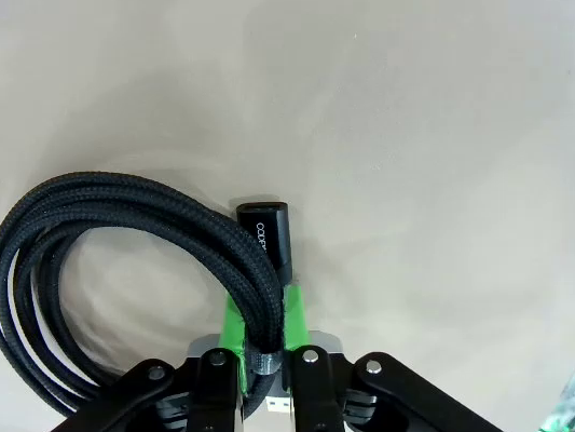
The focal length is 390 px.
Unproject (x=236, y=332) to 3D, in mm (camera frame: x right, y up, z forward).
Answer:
(-16, -37, 119)

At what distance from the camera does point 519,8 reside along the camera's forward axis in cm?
12.2

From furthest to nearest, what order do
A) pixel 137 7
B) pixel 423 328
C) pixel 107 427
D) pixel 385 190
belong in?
pixel 423 328
pixel 385 190
pixel 137 7
pixel 107 427

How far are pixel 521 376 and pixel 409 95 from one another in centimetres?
19.0

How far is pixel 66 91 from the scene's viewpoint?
0.117 metres

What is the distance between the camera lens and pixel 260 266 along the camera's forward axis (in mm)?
125

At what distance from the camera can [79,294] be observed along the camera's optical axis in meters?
0.147

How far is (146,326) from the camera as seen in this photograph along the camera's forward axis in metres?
0.156

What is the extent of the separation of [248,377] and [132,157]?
0.292ft

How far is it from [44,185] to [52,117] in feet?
0.084

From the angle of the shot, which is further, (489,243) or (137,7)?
(489,243)

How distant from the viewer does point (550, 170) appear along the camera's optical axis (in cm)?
14.9

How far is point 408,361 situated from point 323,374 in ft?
0.330

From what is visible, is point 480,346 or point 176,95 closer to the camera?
point 176,95

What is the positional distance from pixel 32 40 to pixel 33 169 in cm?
4.9

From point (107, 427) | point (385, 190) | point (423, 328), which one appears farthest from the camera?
point (423, 328)

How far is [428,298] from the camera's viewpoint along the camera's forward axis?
166 mm

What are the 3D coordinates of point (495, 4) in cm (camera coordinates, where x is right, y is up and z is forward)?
(8.2, 8.1, 12.1)

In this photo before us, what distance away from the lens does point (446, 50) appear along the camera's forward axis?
0.127 m

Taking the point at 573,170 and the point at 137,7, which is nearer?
the point at 137,7

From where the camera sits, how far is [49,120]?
12.0cm

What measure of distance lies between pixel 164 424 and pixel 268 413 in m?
0.101

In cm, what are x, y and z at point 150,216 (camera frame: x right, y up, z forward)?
(-4.3, 0.0, 11.8)
